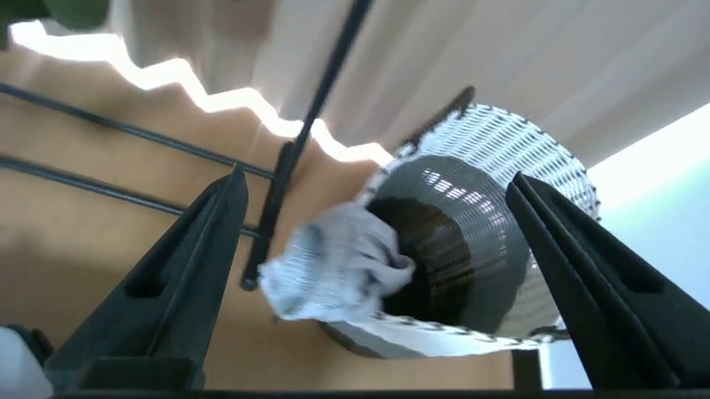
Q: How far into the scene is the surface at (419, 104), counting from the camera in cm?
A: 87.1
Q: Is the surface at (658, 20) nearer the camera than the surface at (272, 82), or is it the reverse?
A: surface at (658, 20)
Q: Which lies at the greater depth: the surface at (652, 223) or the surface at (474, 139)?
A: surface at (652, 223)
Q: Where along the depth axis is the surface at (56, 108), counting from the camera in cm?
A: 71.4
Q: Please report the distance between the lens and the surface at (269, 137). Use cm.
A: 87.6
